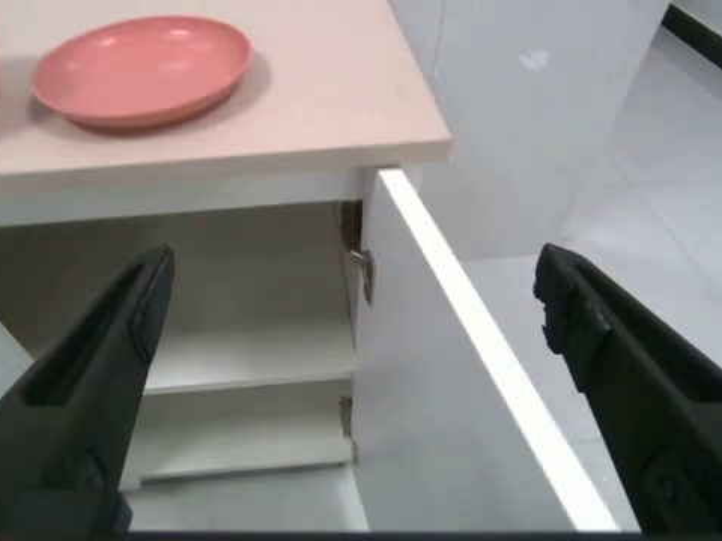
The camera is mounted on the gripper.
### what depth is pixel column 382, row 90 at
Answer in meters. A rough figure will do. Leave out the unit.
0.38

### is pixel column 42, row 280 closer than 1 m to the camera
Yes

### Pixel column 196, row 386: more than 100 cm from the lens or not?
No

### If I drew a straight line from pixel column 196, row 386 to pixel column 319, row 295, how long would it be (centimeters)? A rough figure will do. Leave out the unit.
20

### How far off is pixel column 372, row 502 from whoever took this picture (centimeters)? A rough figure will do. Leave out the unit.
74

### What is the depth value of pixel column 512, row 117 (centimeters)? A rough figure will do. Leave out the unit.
103

